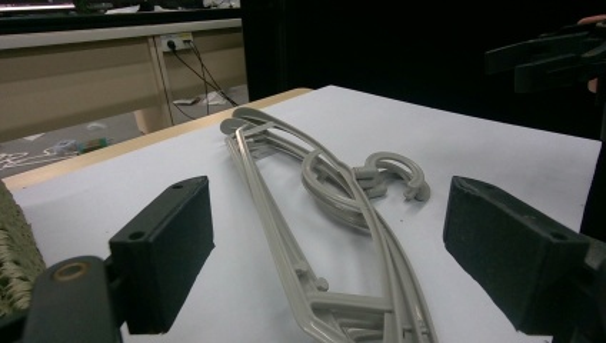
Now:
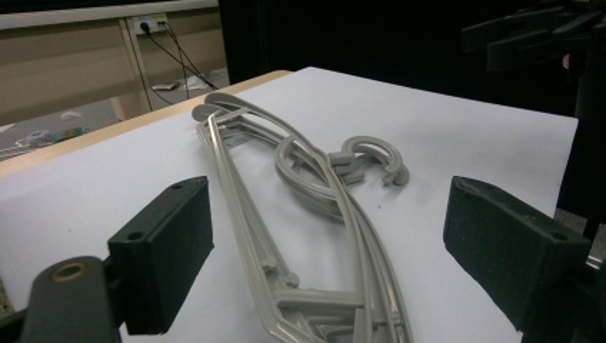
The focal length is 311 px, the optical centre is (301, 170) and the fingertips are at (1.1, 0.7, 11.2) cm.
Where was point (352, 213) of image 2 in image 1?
[377, 224]
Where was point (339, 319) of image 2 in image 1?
[368, 323]
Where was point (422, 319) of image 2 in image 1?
[447, 329]
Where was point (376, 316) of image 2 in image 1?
[403, 322]
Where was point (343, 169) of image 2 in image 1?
[366, 183]
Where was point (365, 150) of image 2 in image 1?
[387, 166]
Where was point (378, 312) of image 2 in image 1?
[405, 319]
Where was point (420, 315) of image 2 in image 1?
[445, 325]
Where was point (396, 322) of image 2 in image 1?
[422, 330]
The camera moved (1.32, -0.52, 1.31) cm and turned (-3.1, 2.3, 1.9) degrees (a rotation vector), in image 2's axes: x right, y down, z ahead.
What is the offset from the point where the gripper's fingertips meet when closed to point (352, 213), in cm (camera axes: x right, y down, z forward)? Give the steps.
In image 1: (377, 224)
Lens distortion: small
Corrected for the turn = (377, 224) rotated by (3.1, -2.3, -1.9) degrees = (365, 204)
Shift in x = 365 − 352 = 13 px
Pixels from centre = 365 − 301 = 64 px
Depth = (focal length × move right − pixels from centre × move ahead) ÷ shift = (311 × 1.32 − 64 × 1.31) ÷ 13 = (410.52 − 83.84) ÷ 13 = 326.68 ÷ 13 = 25.1 cm
Right of the camera = (x − centre x) × depth ÷ focal length = (352 − 301) × 25.1 ÷ 311 = 4.1 cm
Down from the camera = (y − centre y) × depth ÷ focal length = (213 − 170) × 25.1 ÷ 311 = 3.5 cm
From the fingertips = (right, down, depth) − fingertips = (4.1, 3.5, 25.1) − (1.1, 0.7, 11.2) = (3.0, 2.8, 13.9) cm
If I closed now, would that point be between the fingertips? no
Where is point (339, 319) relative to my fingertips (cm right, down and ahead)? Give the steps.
In image 1: (368, 323)
Lens distortion: small
Corrected for the turn = (368, 323) rotated by (3.1, -2.3, -1.9) degrees = (358, 300)
Shift in x = 358 − 339 = 19 px
Pixels from centre = 358 − 301 = 57 px
Depth = (focal length × move right − pixels from centre × move ahead) ÷ shift = (311 × 1.32 − 57 × 1.31) ÷ 19 = (410.52 − 74.67) ÷ 19 = 335.85 ÷ 19 = 17.7 cm
Right of the camera = (x − centre x) × depth ÷ focal length = (339 − 301) × 17.7 ÷ 311 = 2.2 cm
Down from the camera = (y − centre y) × depth ÷ focal length = (319 − 170) × 17.7 ÷ 311 = 8.5 cm
From the fingertips = (right, down, depth) − fingertips = (2.2, 8.5, 17.7) − (1.1, 0.7, 11.2) = (1.1, 7.8, 6.5) cm
If I closed now, would that point be between the fingertips? no
